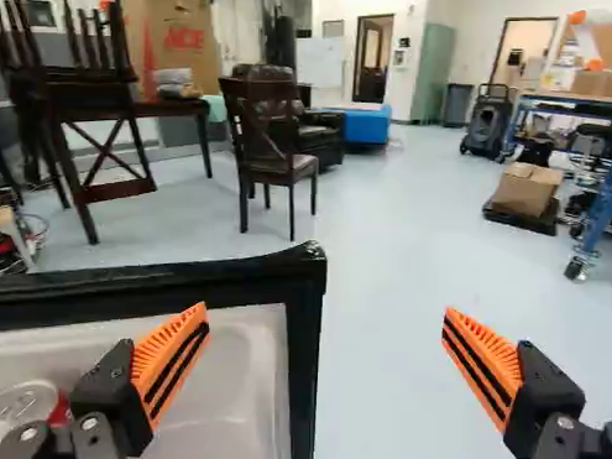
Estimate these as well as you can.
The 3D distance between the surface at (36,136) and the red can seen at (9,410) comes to two thousand four hundred seventeen millimetres.
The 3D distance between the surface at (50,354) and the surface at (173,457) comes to one hundred forty-three millimetres.
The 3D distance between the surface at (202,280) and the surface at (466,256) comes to one thousand nine hundred twelve millimetres.
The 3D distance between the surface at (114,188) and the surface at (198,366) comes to one thousand seven hundred eighty-one millimetres.
